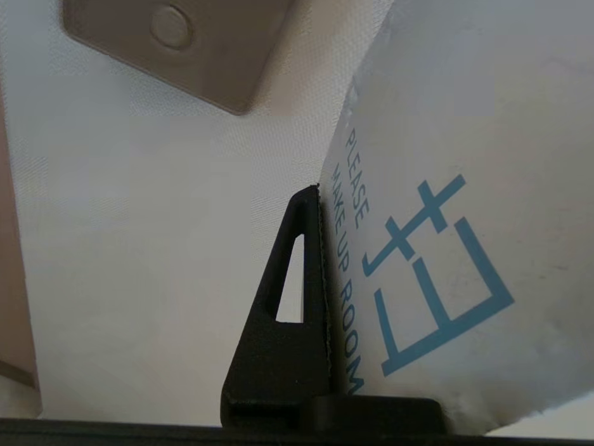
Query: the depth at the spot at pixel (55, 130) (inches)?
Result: around 8.3 inches
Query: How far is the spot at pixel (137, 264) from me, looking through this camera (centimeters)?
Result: around 29.0 centimeters
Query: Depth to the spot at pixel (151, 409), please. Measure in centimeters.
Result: around 55.6 centimeters
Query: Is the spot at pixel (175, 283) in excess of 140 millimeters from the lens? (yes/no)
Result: yes
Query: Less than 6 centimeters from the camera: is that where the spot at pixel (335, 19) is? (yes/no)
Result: no
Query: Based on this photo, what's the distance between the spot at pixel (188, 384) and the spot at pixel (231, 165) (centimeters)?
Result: around 33.4 centimeters
